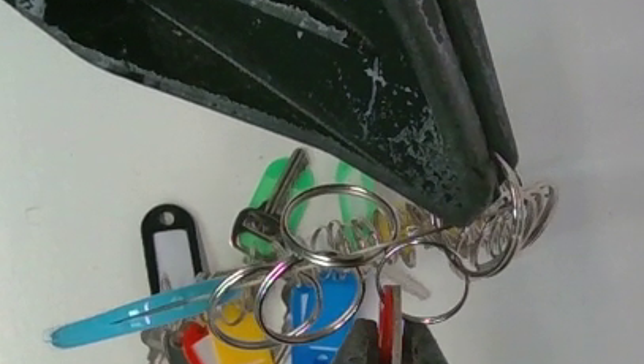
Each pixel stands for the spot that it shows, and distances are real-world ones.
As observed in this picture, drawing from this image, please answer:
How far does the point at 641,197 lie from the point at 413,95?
0.912 ft

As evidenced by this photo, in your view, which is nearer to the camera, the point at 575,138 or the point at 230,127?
the point at 230,127

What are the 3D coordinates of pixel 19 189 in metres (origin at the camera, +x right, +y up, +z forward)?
(-0.120, -0.004, 0.289)

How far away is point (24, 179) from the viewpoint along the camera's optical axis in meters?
0.29

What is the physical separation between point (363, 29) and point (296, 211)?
0.21m

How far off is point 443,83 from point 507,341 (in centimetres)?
24.3

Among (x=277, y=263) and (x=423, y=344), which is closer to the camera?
(x=423, y=344)

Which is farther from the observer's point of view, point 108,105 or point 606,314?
point 606,314

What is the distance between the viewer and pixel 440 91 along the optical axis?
10.4 centimetres

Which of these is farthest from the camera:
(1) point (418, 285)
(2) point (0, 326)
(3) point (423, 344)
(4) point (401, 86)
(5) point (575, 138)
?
(5) point (575, 138)

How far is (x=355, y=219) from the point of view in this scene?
1.021 feet

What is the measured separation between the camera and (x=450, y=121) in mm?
107

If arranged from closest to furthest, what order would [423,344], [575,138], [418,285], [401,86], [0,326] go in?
[401,86] → [423,344] → [0,326] → [418,285] → [575,138]

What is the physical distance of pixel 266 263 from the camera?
0.30m

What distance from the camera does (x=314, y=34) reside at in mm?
109

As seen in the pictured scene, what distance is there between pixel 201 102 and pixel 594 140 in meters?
0.27

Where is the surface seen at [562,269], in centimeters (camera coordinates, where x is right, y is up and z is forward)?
(12.0, -4.3, 32.6)

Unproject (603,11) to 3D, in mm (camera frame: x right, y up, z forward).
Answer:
(145, 87, 345)

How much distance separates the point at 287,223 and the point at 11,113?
0.12 m

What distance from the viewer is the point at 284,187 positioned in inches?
12.04

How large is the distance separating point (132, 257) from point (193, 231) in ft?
0.09

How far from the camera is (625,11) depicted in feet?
1.14

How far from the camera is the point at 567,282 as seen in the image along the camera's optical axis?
326 mm
